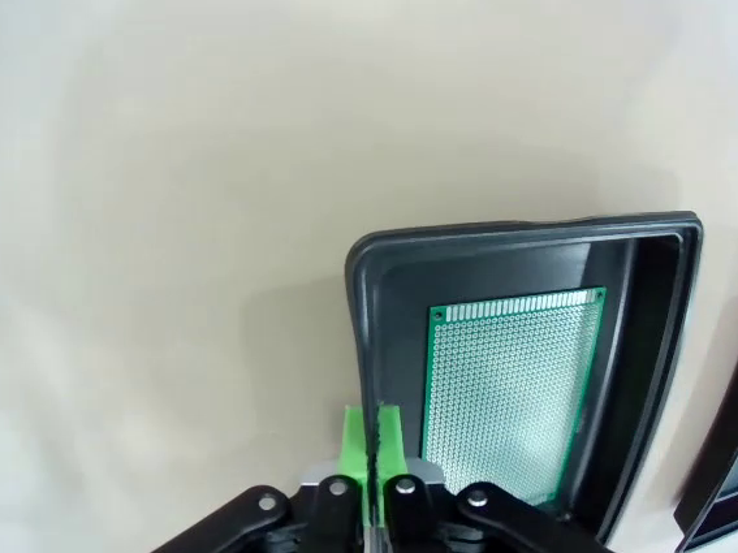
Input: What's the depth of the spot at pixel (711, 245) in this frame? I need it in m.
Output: 0.181 m
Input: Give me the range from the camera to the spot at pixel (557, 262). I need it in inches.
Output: 6.2 in
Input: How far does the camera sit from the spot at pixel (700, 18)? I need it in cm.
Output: 14.5 cm
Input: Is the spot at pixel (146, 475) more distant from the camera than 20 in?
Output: Nope
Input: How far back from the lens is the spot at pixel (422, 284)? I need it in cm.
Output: 15.0 cm
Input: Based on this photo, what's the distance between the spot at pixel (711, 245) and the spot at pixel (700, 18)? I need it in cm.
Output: 10.5 cm
